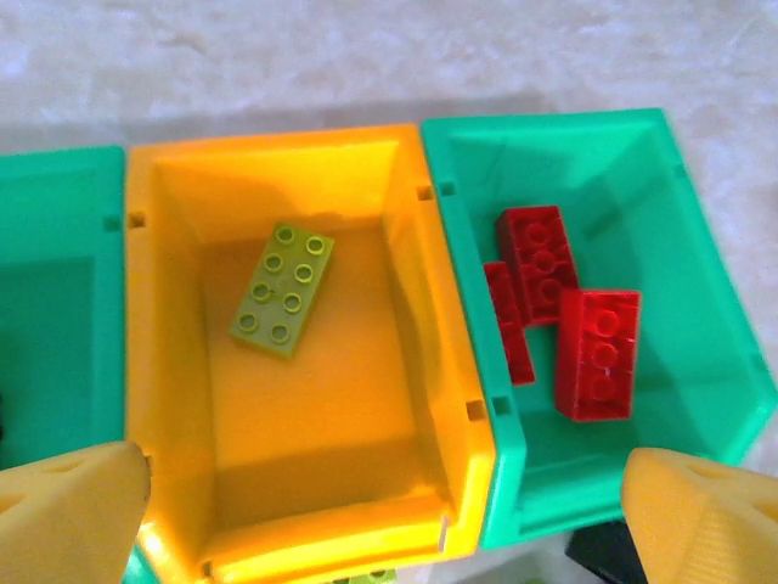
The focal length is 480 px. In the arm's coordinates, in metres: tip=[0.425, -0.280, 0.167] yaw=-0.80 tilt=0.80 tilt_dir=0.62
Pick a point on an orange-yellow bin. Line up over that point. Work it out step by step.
Orange-yellow bin: pixel (338, 461)
Going straight down, the gripper lands at: (336, 465)
Gap right in the picture ≈ 0.001 m
Gap up in the picture ≈ 0.001 m
Picture right, in the arm's axes = (cos(yaw), sin(yaw)) = (cos(-0.80), sin(-0.80)) = (0.697, -0.717)
Picture up, in the arm's axes = (-sin(yaw), cos(yaw)) = (0.717, 0.697)
Move = gap right × picture right + gap up × picture up = 0.001 × (0.697, -0.717) + 0.001 × (0.717, 0.697) = (0.001, 0.000) m
Goal = tip + move = (0.425, -0.280) + (0.001, 0.000) = (0.426, -0.280) m
Length of the move = √(0.001² + 0.000²) = 0.001 m
Lined up to begin with (within 0.02 m)? 0.001 < 0.02, so yes
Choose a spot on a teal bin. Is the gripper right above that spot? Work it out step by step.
Teal bin: pixel (612, 169)
Going straight down, the gripper lands at: (336, 465)
Gap right in the picture ≈ 0.136 m
Gap up in the picture ≈ 0.148 m
Picture right, in the arm's axes = (cos(yaw), sin(yaw)) = (cos(-0.80), sin(-0.80)) = (0.697, -0.717)
Picture up, in the arm's axes = (-sin(yaw), cos(yaw)) = (0.717, 0.697)
Move = gap right × picture right + gap up × picture up = 0.136 × (0.697, -0.717) + 0.148 × (0.717, 0.697) = (0.201, 0.006) m
Goal = tip + move = (0.425, -0.280) + (0.201, 0.006) = (0.626, -0.274) m
Length of the move = √(0.201² + 0.006²) = 0.201 m
Lined up (within 0.02 m)? 0.201 ≥ 0.02, so no
